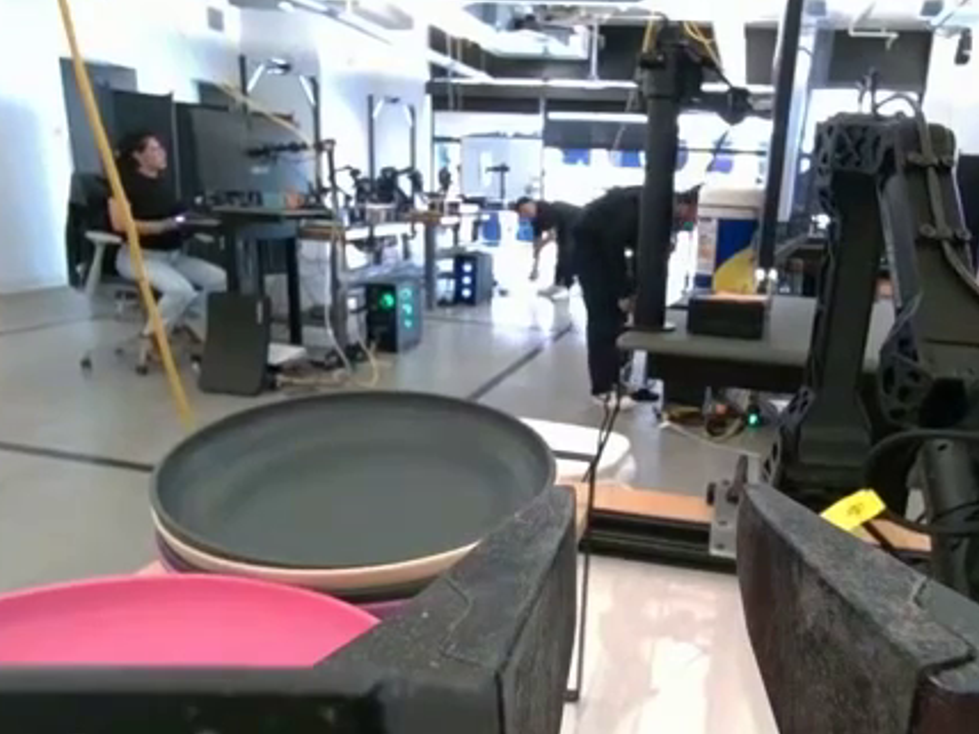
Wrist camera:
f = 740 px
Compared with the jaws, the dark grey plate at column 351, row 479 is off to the left.
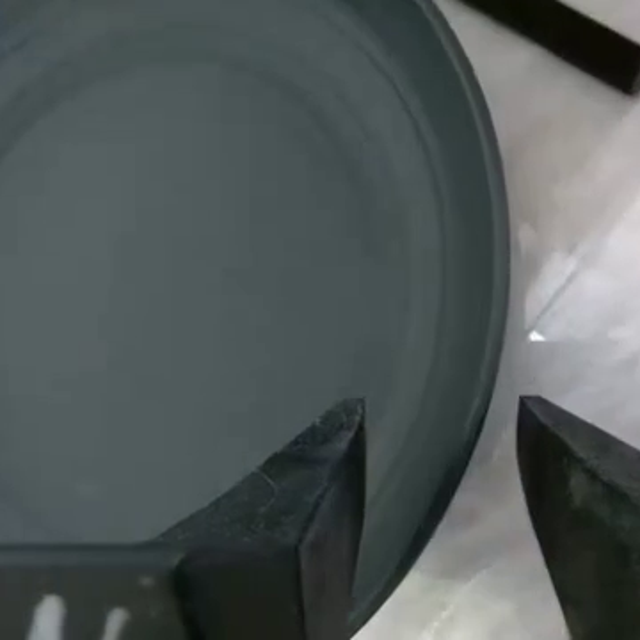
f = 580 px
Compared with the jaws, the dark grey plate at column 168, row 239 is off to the left.
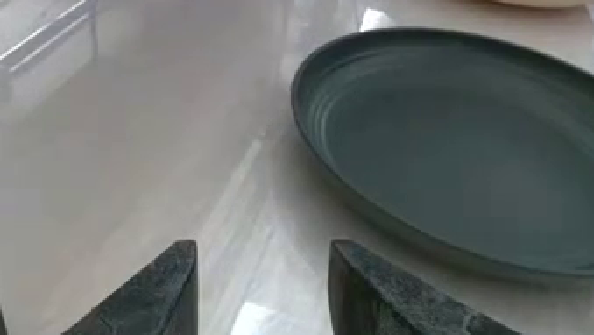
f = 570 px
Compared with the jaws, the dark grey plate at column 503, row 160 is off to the right.
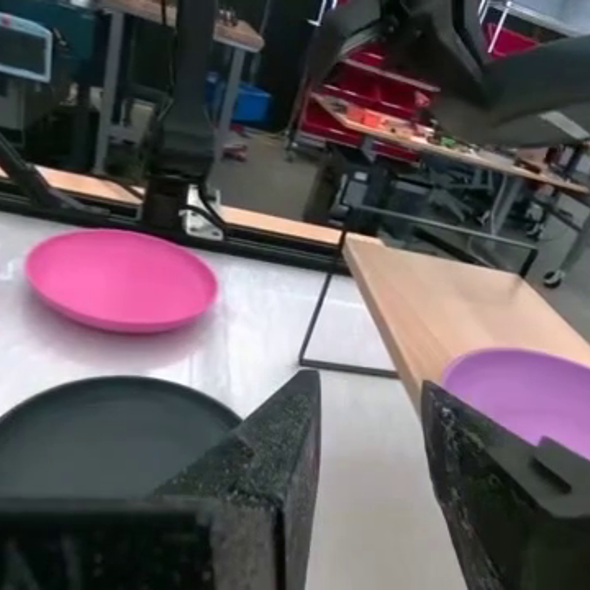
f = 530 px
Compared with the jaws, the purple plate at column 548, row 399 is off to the right.
